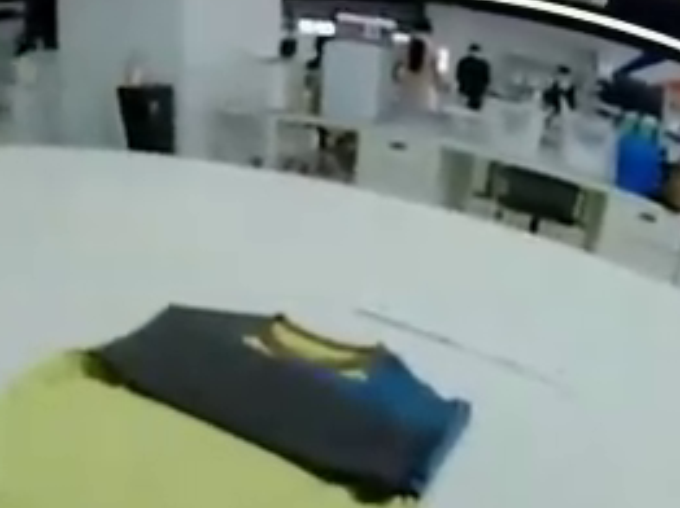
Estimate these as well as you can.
Find how much deeper the spot at (403, 125) is than the spot at (559, 413) in this image.
[a] 715 centimetres [b] 217 centimetres [c] 394 centimetres
[b] 217 centimetres
Find how much deeper the spot at (559, 47) is than the spot at (50, 24) in this image.
[a] 41 centimetres [b] 300 centimetres [c] 154 centimetres [d] 79 centimetres
[b] 300 centimetres
Find how much deeper the spot at (499, 86) is than the spot at (299, 307) in this image.
[a] 4953 centimetres [b] 2431 centimetres [c] 586 centimetres [d] 1193 centimetres
[c] 586 centimetres
Report the point-to-point distance between the spot at (559, 413) and the spot at (377, 68).
[a] 122 centimetres [b] 425 centimetres [c] 66 centimetres [d] 228 centimetres
[d] 228 centimetres
